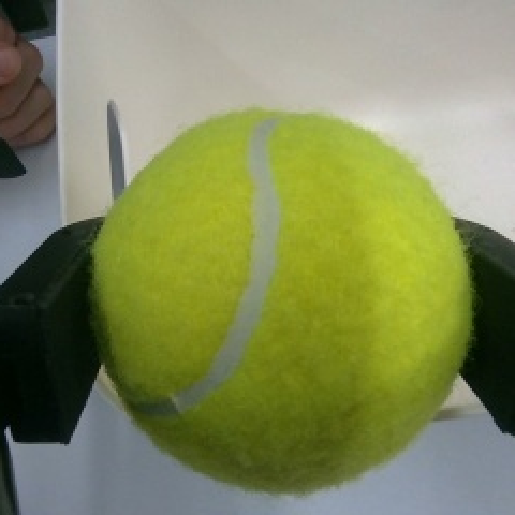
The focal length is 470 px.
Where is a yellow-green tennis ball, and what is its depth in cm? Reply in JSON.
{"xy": [282, 280], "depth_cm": 6.7}
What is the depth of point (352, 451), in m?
0.071
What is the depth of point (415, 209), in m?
0.074
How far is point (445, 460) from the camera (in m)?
0.233
